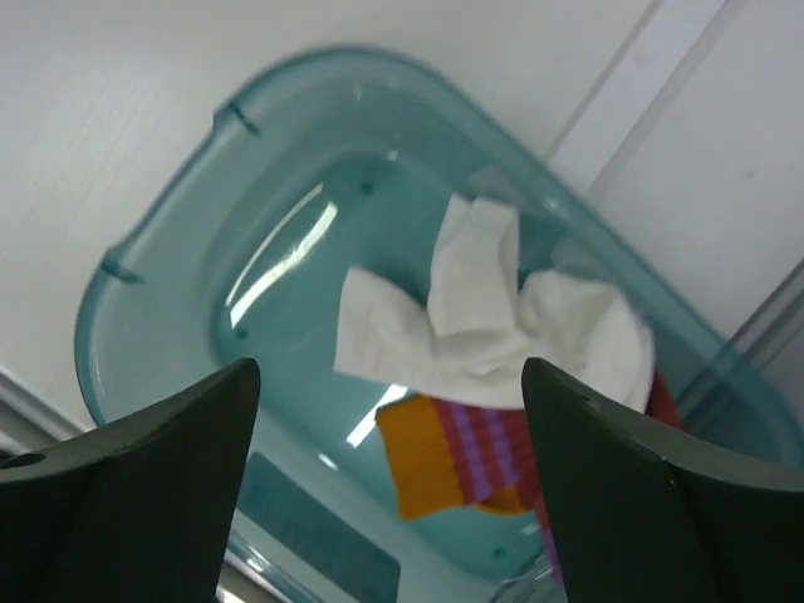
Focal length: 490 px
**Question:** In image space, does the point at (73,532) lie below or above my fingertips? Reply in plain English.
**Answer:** The point at (73,532) appears below the fingertips in the image.

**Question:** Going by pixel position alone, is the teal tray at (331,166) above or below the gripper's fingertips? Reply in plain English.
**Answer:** In the photo, the teal tray at (331,166) is above the gripper's fingertips.

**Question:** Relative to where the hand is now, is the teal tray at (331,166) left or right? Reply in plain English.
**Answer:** Left, judging by the image.

